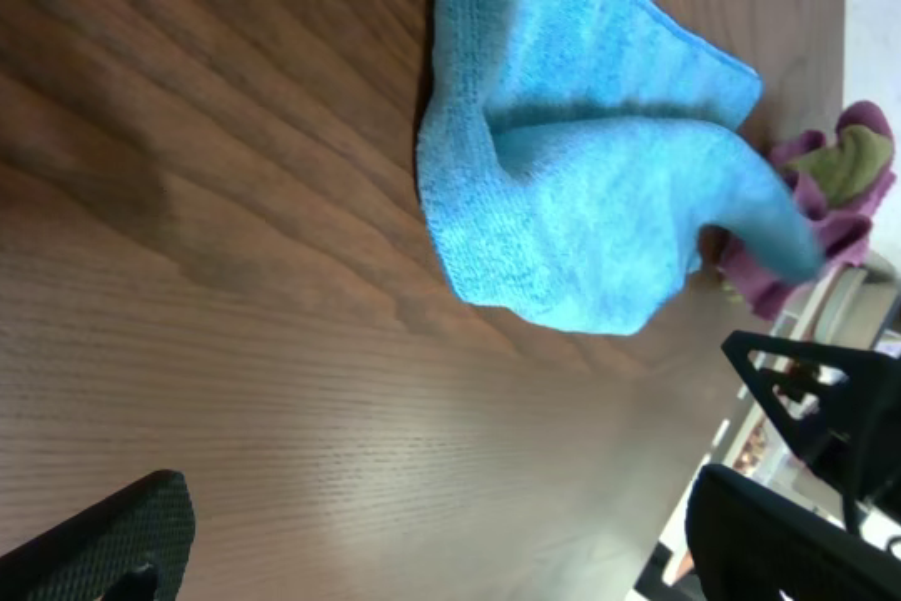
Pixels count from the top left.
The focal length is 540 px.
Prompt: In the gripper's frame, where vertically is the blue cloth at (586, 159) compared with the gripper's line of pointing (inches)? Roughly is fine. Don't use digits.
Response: up by one inch

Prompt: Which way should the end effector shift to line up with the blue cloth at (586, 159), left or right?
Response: right

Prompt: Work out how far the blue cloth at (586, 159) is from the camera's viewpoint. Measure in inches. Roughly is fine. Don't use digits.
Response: nine inches

